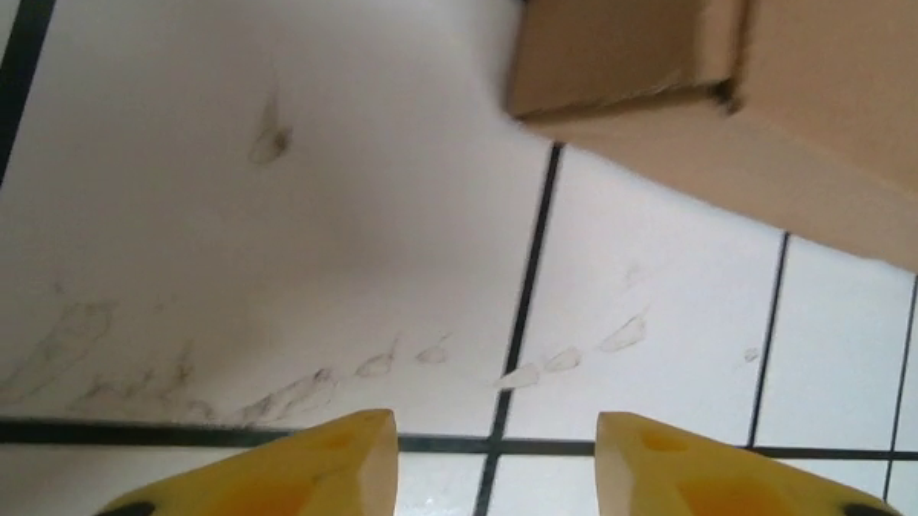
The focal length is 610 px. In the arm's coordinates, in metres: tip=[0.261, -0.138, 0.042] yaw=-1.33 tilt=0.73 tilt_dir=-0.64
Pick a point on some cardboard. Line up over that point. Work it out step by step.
Cardboard: at (750, 31)
Spot straight below the gripper: (397, 386)
Offset right in the image ~ 0.030 m
Offset up in the image ~ 0.062 m
Image right, in the arm's axes = (cos(yaw), sin(yaw)) = (cos(-1.33), sin(-1.33)) = (0.238, -0.971)
Image up, in the arm's axes = (-sin(yaw), cos(yaw)) = (0.971, 0.238)
Move = offset right * image right + offset up * image up = 0.030 * (0.238, -0.971) + 0.062 * (0.971, 0.238) = (0.067, -0.014) m
New position = tip + move = (0.261, -0.138) + (0.067, -0.014) = (0.328, -0.152) m
Length of the move = sqrt(0.067**2 + (-0.014)**2) = 0.068 m
Already lined up (within 0.02 m)? 0.068 >= 0.02, so no
